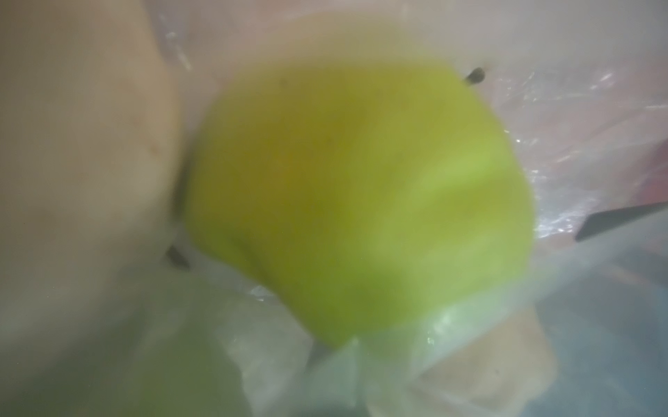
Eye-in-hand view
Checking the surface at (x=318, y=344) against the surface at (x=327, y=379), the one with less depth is the surface at (x=327, y=379).
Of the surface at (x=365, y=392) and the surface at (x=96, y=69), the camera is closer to the surface at (x=96, y=69).
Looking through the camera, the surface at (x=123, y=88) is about 5.8 centimeters away.
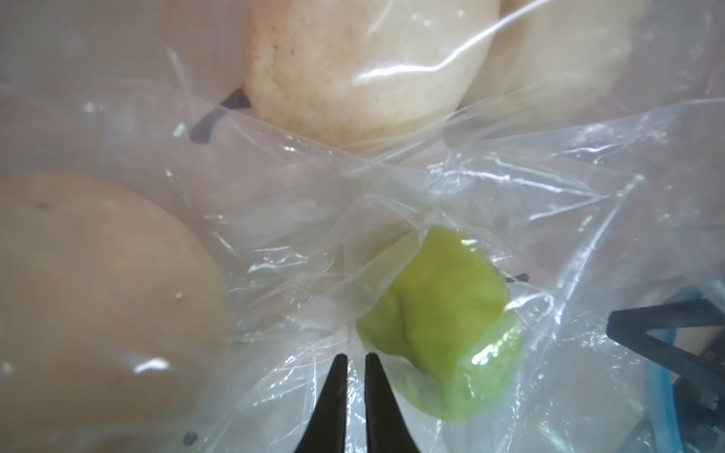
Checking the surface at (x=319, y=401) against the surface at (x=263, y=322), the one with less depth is the surface at (x=319, y=401).
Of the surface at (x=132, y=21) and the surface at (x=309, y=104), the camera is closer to the surface at (x=309, y=104).
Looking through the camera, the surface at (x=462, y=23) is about 7.0 centimeters away.
